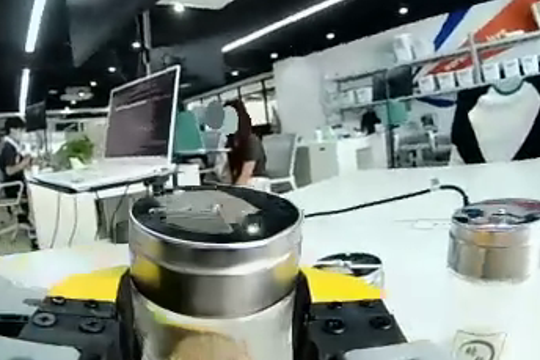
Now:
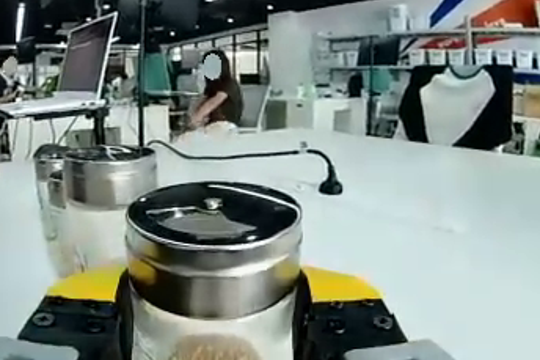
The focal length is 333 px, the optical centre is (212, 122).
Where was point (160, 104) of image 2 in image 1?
[189, 163]
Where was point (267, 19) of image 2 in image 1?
[272, 68]
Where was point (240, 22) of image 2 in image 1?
[245, 74]
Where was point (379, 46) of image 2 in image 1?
[392, 79]
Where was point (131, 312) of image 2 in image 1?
on the gripper
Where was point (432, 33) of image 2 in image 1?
[438, 58]
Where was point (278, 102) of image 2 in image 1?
[302, 149]
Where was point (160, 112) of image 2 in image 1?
[190, 171]
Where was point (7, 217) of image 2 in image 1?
hidden
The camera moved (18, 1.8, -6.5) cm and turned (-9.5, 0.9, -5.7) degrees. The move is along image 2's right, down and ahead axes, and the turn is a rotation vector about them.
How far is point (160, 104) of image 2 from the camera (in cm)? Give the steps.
In image 1: (189, 163)
Lens distortion: small
With the camera's turn undone = (189, 163) rotated by (9.5, -0.9, 5.7) degrees = (183, 105)
Shift in x = 183 − 160 = 23 px
Pixels from centre = 183 − 212 = -29 px
Depth = (focal length × move right − pixels from centre × move ahead) / shift = (333 × 18 − (-29) × (-6.5)) / 23 = (5994 − 188.5) / 23 = 5805.5 / 23 = 252.4 cm
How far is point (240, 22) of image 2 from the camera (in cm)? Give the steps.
In image 1: (245, 74)
Lens distortion: small
With the camera's turn undone = (245, 74) rotated by (9.5, -0.9, 5.7) degrees = (248, 19)
Shift in x = 248 − 240 = 8 px, too small to triangulate
Estimated depth ≈ 582.6 cm
